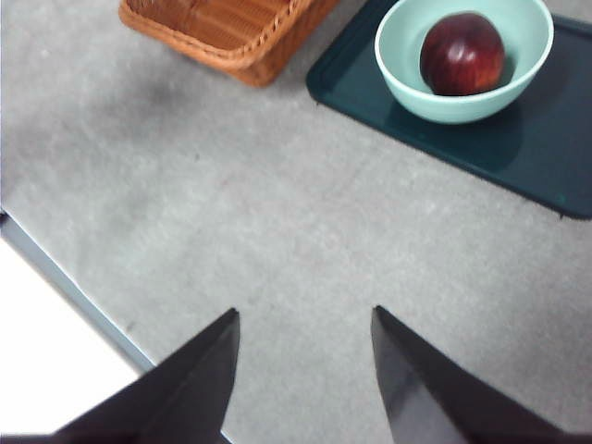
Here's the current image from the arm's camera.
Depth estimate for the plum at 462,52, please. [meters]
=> Approx. 0.30 meters.
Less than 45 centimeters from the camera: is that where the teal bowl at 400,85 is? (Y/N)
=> Y.
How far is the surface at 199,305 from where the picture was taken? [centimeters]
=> Approx. 33 centimeters.
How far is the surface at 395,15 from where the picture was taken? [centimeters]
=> Approx. 34 centimeters.
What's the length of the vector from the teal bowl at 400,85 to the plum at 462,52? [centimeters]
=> Approx. 5 centimeters.
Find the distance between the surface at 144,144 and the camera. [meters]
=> Approx. 0.42 meters.
